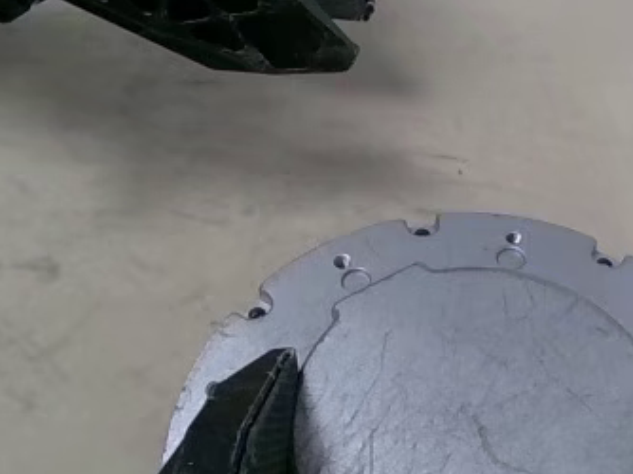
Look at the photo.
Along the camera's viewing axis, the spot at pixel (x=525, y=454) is 9.4 cm out.
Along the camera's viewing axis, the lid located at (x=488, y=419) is 9.8 cm out.
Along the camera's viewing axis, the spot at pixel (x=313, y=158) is 17.3 cm out.
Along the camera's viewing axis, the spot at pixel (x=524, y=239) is 11.9 cm out.
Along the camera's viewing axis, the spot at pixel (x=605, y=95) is 18.4 cm out.
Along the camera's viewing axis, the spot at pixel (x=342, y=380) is 10.4 cm out.
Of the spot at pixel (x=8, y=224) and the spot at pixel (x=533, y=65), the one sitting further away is the spot at pixel (x=533, y=65).
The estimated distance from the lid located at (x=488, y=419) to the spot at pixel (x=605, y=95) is 11.7 cm.
